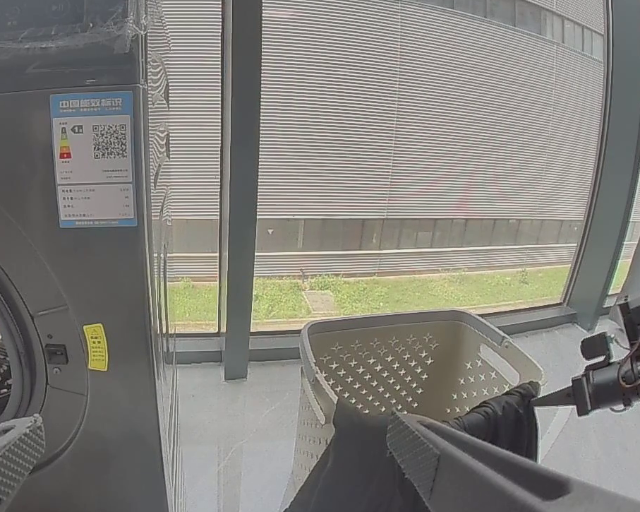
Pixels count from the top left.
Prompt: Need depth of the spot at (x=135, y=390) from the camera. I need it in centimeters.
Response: Looks like 33.2 cm.

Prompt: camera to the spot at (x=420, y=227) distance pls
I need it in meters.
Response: Its depth is about 1.191 m.

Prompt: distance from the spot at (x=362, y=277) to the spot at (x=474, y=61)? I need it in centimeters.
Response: Around 74.4 cm.

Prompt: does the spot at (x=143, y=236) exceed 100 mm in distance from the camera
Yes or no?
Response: Yes

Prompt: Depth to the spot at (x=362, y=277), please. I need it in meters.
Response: It's about 1.185 m away.

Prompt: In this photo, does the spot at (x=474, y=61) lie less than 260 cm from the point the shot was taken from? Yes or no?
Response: Yes

